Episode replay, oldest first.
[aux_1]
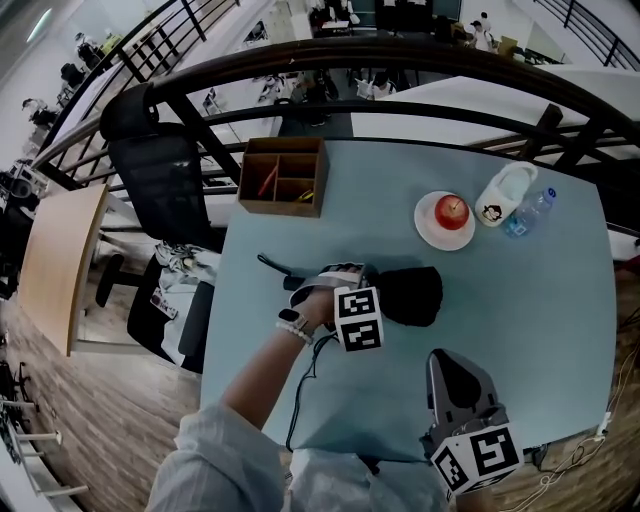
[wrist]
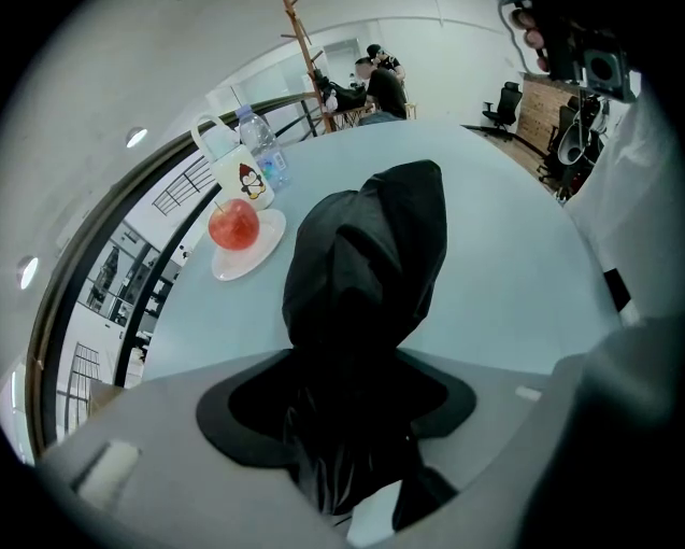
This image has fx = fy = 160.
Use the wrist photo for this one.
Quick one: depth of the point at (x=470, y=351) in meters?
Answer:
about 0.11 metres
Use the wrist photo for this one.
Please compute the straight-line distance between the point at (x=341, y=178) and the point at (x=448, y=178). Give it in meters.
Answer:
about 0.20 metres
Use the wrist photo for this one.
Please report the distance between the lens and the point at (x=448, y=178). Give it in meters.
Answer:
about 0.23 metres
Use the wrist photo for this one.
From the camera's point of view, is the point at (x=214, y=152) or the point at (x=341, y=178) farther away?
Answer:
the point at (x=341, y=178)
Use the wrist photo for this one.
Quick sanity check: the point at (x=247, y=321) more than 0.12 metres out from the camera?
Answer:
yes
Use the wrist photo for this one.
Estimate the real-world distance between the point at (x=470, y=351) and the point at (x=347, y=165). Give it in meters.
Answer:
about 0.39 metres
